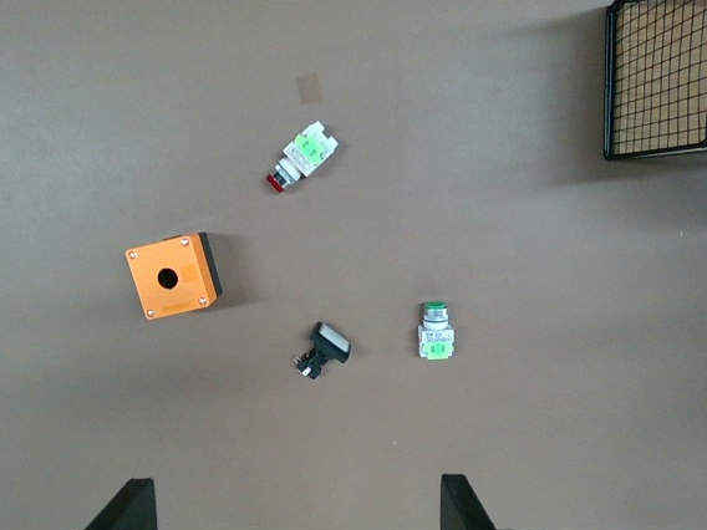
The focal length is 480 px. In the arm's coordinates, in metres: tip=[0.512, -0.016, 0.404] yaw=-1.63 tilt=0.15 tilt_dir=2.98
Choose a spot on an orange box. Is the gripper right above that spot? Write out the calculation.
Orange box: pixel (174, 274)
Going straight down, the gripper lands at: (329, 274)
Offset right in the picture ≈ -0.165 m
Offset up in the picture ≈ 0.011 m
Picture right, in the arm's axes = (cos(yaw), sin(yaw)) = (cos(-1.63), sin(-1.63)) = (-0.059, -0.998)
Picture up, in the arm's axes = (-sin(yaw), cos(yaw)) = (0.998, -0.059)
Move = offset right · picture right + offset up · picture up = -0.165 · (-0.059, -0.998) + 0.011 · (0.998, -0.059) = (0.021, 0.164) m
Goal = tip + move = (0.512, -0.016) + (0.021, 0.164) = (0.533, 0.148) m
Length of the move = √(0.021² + 0.164²) = 0.165 m
Lined up (within 0.02 m)? 0.165 ≥ 0.02, so no
